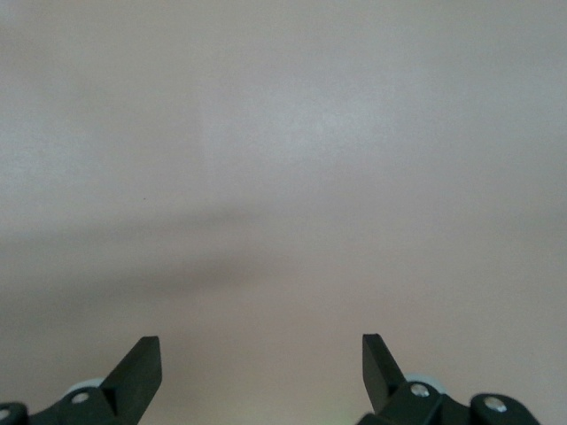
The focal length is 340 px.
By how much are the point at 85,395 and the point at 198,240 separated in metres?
0.504

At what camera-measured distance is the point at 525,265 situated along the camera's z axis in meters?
0.649

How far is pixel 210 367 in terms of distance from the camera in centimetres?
64.2

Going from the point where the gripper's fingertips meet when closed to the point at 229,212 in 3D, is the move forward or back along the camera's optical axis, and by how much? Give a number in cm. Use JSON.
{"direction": "forward", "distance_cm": 43.6}

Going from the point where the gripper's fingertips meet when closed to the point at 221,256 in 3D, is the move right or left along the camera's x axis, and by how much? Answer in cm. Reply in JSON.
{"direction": "left", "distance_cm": 10.3}

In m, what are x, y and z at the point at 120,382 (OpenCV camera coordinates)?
(-0.056, 0.058, 0.116)

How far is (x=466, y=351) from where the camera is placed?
672mm

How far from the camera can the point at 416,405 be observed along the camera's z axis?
3.83 inches

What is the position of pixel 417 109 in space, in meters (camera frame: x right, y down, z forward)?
(0.229, -0.182, 0.592)

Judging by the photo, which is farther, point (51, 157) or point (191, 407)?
point (191, 407)

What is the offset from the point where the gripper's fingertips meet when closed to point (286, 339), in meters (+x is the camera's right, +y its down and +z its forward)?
(0.012, 0.177, 0.480)

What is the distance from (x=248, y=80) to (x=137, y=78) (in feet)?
0.592

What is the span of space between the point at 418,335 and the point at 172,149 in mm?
572

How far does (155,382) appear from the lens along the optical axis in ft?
0.486

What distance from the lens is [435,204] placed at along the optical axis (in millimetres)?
621

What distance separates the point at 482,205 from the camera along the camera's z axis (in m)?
0.626

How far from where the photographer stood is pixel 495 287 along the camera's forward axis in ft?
2.144

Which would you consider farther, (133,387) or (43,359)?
(43,359)

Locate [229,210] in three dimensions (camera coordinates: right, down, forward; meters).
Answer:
(-0.099, -0.006, 0.599)

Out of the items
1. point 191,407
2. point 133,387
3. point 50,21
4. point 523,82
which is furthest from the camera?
point 191,407

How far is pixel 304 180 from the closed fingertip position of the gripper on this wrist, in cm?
45.4

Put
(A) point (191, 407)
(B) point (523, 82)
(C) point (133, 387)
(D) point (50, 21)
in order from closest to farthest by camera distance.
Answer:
1. (C) point (133, 387)
2. (D) point (50, 21)
3. (B) point (523, 82)
4. (A) point (191, 407)

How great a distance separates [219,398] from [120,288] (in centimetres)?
28.2

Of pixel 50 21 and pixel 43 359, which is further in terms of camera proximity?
pixel 43 359

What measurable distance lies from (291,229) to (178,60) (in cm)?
33.9

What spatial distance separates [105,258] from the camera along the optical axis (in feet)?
1.958

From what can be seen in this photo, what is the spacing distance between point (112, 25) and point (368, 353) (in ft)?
2.041
